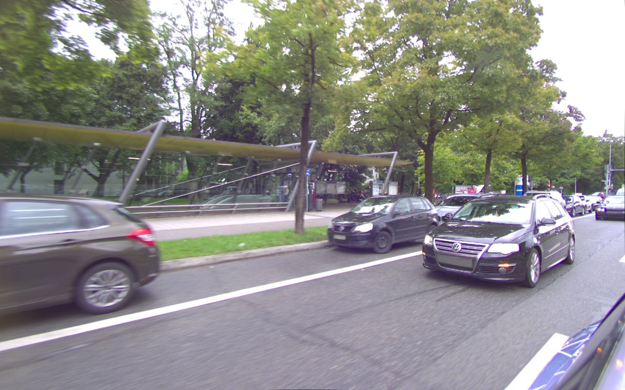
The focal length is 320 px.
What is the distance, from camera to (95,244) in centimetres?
400

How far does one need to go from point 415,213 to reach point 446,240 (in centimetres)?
354

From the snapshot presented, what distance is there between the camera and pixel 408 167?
41.7 meters

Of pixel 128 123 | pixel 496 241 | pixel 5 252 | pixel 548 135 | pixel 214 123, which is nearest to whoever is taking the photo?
pixel 5 252

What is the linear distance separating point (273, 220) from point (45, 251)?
34.8 feet

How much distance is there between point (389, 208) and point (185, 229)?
667 centimetres

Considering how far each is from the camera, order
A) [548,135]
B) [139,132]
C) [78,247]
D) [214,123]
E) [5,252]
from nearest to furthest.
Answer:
[5,252], [78,247], [139,132], [548,135], [214,123]

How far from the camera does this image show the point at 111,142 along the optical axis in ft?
49.3

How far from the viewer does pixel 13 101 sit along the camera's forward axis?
15.5 meters

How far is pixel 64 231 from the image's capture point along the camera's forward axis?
3928 millimetres

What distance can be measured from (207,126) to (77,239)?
127ft

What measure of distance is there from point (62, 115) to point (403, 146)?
125ft

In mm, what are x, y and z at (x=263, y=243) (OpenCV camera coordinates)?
(-1182, 1345, 8560)

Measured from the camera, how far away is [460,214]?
677 centimetres

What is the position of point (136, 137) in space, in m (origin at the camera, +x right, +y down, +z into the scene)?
(-7.45, -2.25, 13.97)

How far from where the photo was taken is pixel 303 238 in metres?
9.39

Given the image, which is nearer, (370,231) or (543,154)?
(370,231)

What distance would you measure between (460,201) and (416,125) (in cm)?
397

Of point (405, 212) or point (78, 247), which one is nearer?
point (78, 247)

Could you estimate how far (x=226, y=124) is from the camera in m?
32.6

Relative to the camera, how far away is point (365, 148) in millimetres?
32490

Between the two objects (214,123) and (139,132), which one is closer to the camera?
(139,132)

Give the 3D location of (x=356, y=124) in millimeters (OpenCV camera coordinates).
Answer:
(2122, -2866, 14311)
